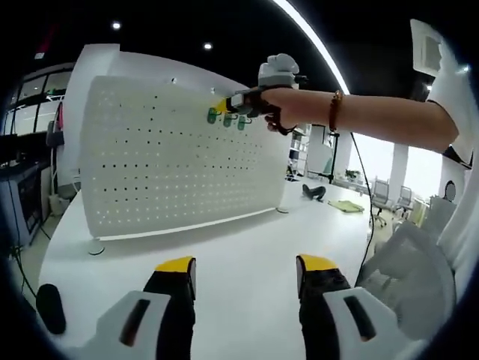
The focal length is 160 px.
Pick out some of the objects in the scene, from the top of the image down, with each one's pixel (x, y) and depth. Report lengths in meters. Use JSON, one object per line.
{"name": "brown bracelet", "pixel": [337, 97], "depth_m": 0.169}
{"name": "green hook", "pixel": [212, 114], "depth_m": 0.381}
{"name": "green hook", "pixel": [228, 118], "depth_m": 0.415}
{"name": "green hook", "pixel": [242, 121], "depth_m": 0.451}
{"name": "white pegboard", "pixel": [151, 157], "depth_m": 0.308}
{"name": "green potted plant", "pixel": [351, 175], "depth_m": 3.323}
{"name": "green cloth", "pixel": [347, 206], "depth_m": 0.853}

